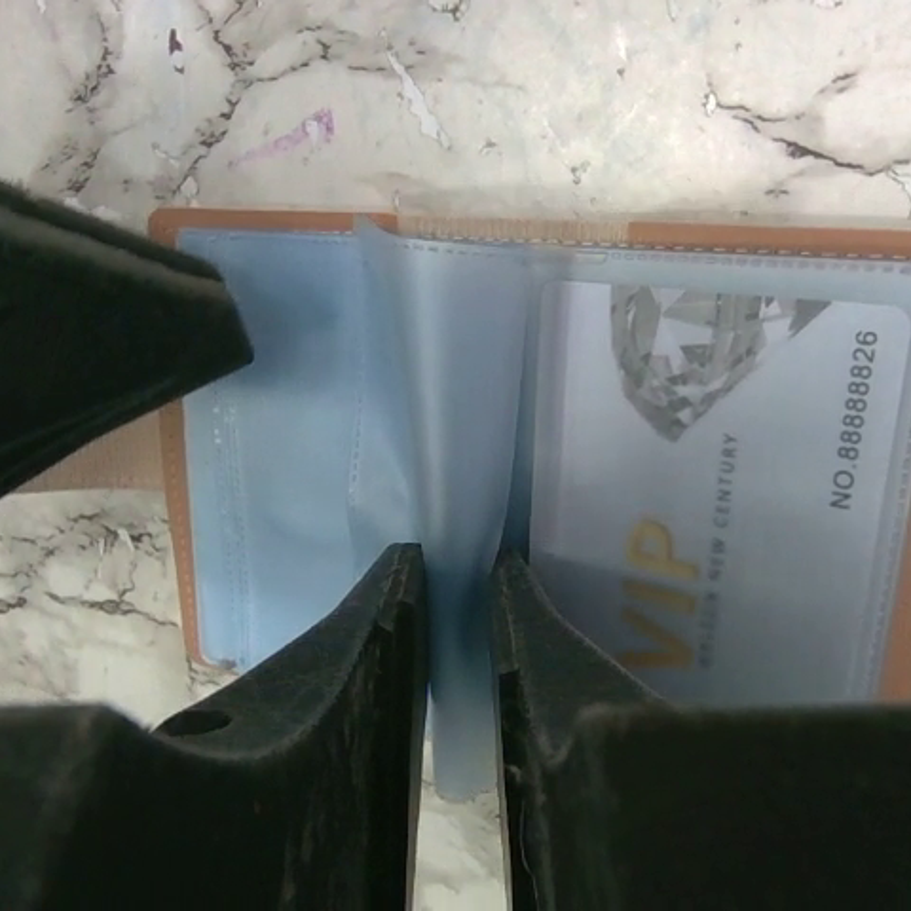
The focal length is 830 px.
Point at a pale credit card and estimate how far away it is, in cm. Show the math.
Pixel: (725, 441)
Endpoints: (534, 484), (905, 512)
Apparent size = sqrt((905 - 534)**2 + (512 - 484)**2) = 372 px
Actual size ~ 5.6 cm
Distance from the camera = focal length * actual size / apparent size = 830 * 5.6 / 372 = 12.5 cm
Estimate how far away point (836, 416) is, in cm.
11.7
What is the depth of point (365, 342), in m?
0.147
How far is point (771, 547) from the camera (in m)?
0.123
